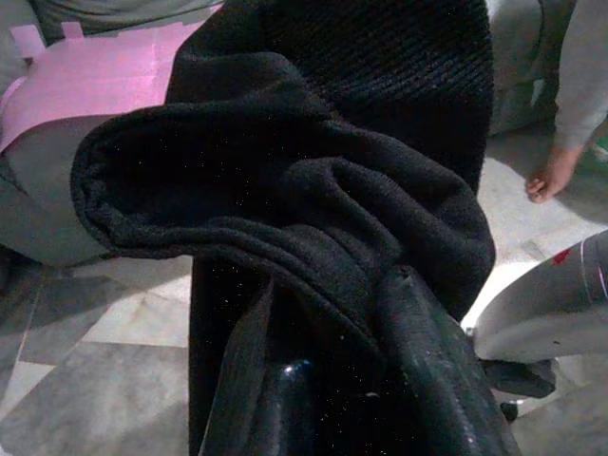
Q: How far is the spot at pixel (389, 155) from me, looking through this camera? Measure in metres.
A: 0.082 metres.
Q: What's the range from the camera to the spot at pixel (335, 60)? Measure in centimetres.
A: 8.6 centimetres.
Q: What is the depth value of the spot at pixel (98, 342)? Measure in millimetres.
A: 897 millimetres.
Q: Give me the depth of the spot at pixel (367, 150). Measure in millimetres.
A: 82 millimetres.
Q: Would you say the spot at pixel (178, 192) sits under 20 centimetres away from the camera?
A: Yep.
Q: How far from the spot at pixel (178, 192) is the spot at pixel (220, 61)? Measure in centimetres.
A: 3.4 centimetres.
